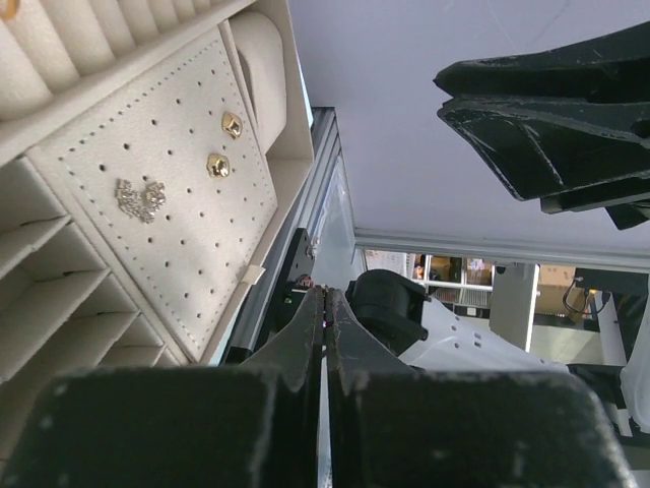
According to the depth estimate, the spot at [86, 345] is 12.2 centimeters from the camera.
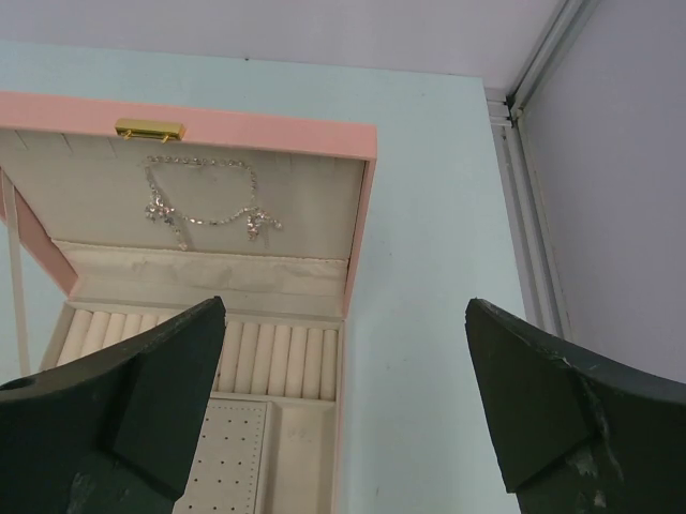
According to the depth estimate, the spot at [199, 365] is 12.5 centimeters from the camera.
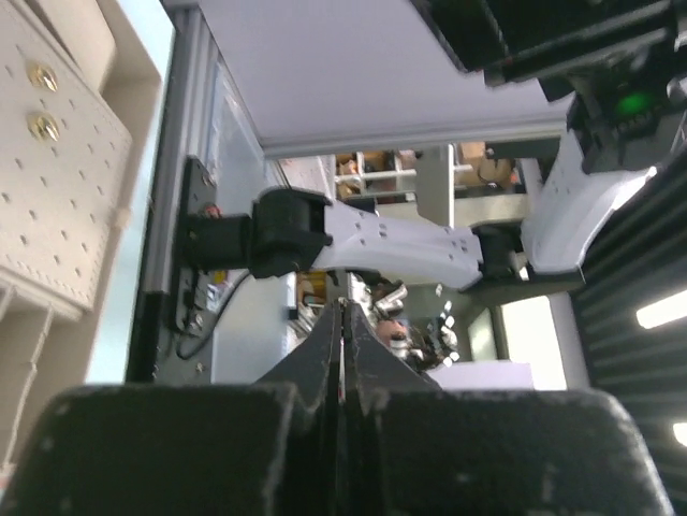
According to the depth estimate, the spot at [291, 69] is 64.8 centimeters from the camera.
